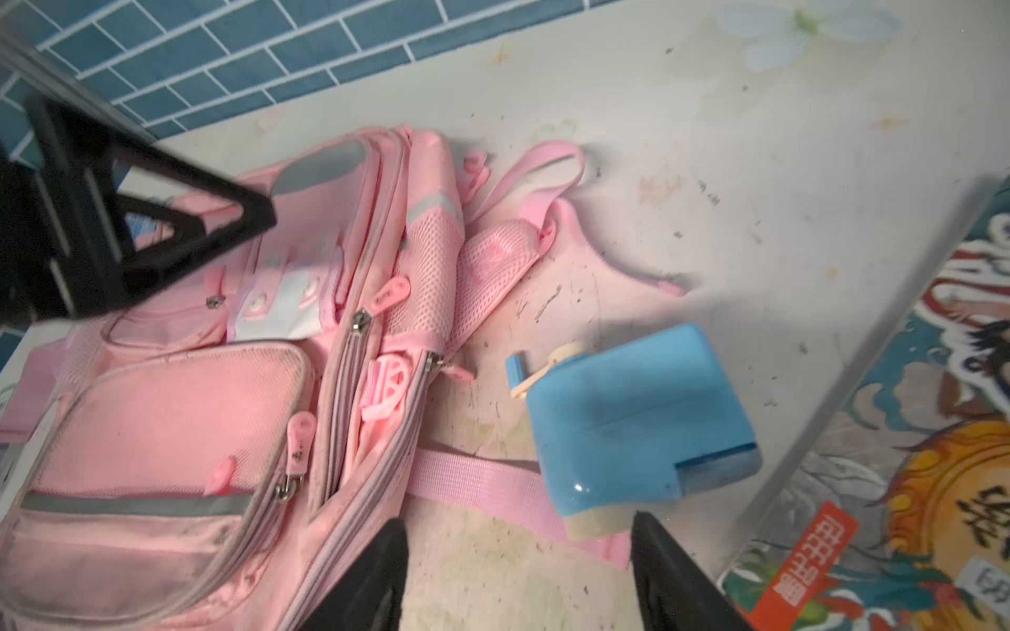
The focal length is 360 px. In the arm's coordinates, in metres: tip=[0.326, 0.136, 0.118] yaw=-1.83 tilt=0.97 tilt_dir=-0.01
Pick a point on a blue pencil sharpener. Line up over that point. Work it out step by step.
Blue pencil sharpener: pixel (643, 435)
Where the gripper would land: (564, 527)
Error right in the picture ≈ 0.037 m
Error up in the picture ≈ 0.031 m
Picture right, in the arm's axes = (cos(yaw), sin(yaw)) = (cos(-1.83), sin(-1.83)) = (-0.256, -0.967)
Picture up, in the arm's axes = (-sin(yaw), cos(yaw)) = (0.967, -0.256)
Move = error right · picture right + error up · picture up = 0.037 · (-0.256, -0.967) + 0.031 · (0.967, -0.256) = (0.021, -0.044) m
Target = tip + move = (0.326, 0.136) + (0.021, -0.044) = (0.347, 0.092) m
Length of the move = √(0.021² + (-0.044)²) = 0.049 m
Lined up already (within 0.02 m)? 0.049 ≥ 0.02, so no
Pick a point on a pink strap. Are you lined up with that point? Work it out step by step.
Pink strap: pixel (492, 487)
Where the gripper would land: (564, 527)
Error right in the picture ≈ -0.049 m
Error up in the picture ≈ 0.018 m
Picture right, in the arm's axes = (cos(yaw), sin(yaw)) = (cos(-1.83), sin(-1.83)) = (-0.256, -0.967)
Picture up, in the arm's axes = (-sin(yaw), cos(yaw)) = (0.967, -0.256)
Move = error right · picture right + error up · picture up = -0.049 · (-0.256, -0.967) + 0.018 · (0.967, -0.256) = (0.030, 0.043) m
Target = tip + move = (0.326, 0.136) + (0.030, 0.043) = (0.356, 0.179) m
Length of the move = √(0.030² + 0.043²) = 0.052 m
Lined up (within 0.02 m)? 0.052 ≥ 0.02, so no
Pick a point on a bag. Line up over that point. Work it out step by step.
Bag: pixel (219, 474)
Where the gripper would land: (564, 527)
Error right in the picture ≈ -0.189 m
Error up in the picture ≈ 0.024 m
Picture right, in the arm's axes = (cos(yaw), sin(yaw)) = (cos(-1.83), sin(-1.83)) = (-0.256, -0.967)
Picture up, in the arm's axes = (-sin(yaw), cos(yaw)) = (0.967, -0.256)
Move = error right · picture right + error up · picture up = -0.189 · (-0.256, -0.967) + 0.024 · (0.967, -0.256) = (0.072, 0.177) m
Target = tip + move = (0.326, 0.136) + (0.072, 0.177) = (0.398, 0.313) m
Length of the move = √(0.072² + 0.177²) = 0.191 m
Lined up already (within 0.02 m)? 0.191 ≥ 0.02, so no
